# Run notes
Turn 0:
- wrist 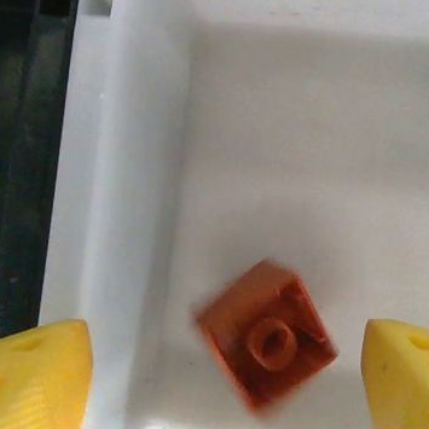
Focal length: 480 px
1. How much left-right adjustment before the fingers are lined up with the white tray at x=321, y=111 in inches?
right by 1.3
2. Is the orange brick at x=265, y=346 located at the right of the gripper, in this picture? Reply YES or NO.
YES
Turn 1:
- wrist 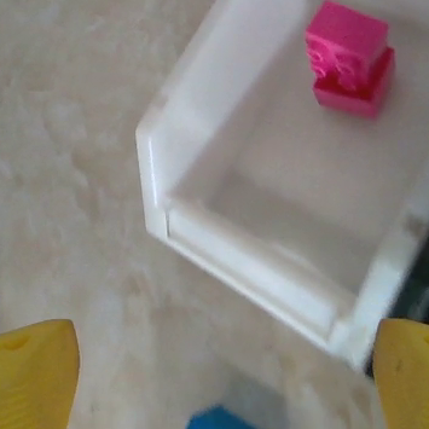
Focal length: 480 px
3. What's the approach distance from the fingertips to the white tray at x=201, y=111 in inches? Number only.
5.6
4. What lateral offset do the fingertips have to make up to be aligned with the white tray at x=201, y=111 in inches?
left by 0.4
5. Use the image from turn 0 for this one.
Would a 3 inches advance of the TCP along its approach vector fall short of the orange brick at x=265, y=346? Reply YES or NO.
NO
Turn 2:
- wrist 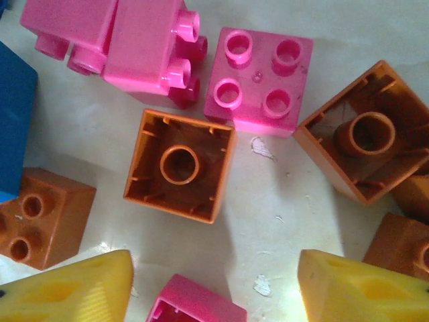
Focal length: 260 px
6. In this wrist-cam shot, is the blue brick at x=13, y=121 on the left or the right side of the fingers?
left
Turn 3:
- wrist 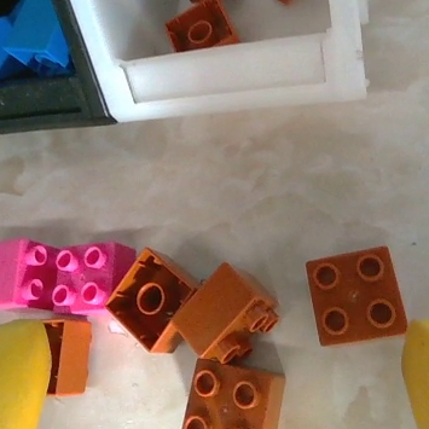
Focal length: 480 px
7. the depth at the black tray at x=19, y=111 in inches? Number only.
10.1
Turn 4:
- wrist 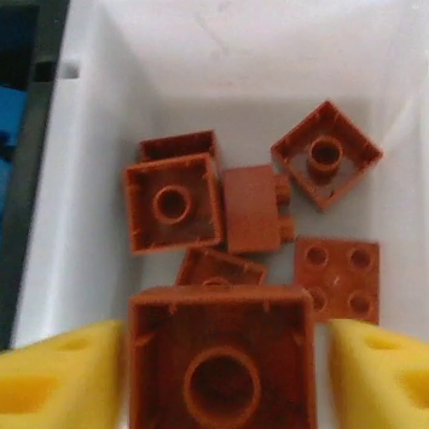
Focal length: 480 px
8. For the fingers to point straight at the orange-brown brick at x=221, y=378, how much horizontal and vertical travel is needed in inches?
left by 0.0, then down by 0.3
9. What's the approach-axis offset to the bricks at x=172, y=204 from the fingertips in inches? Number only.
3.2
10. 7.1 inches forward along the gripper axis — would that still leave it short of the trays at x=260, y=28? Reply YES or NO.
NO
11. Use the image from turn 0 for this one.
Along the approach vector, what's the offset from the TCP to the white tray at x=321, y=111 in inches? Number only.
3.5
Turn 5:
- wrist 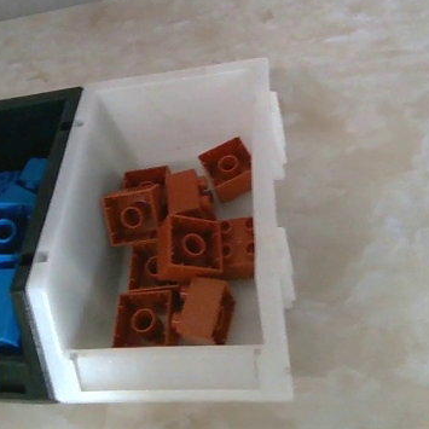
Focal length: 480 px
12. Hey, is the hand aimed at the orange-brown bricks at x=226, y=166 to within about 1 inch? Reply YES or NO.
NO
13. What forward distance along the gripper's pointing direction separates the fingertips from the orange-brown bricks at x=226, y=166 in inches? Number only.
8.6
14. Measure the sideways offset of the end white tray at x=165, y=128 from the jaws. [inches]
left by 1.6
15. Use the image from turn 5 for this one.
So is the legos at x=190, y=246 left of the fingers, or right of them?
left
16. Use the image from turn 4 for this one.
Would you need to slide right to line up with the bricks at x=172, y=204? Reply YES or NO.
NO
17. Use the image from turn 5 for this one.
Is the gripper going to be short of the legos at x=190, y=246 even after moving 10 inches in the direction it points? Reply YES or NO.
NO
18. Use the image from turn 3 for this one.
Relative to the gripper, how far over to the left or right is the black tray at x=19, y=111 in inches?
left by 4.3
